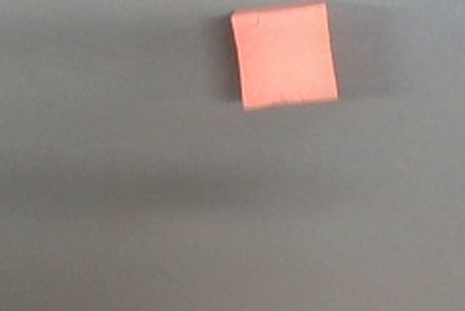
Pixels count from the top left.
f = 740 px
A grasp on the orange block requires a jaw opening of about 6cm.
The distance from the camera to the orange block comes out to 48cm.
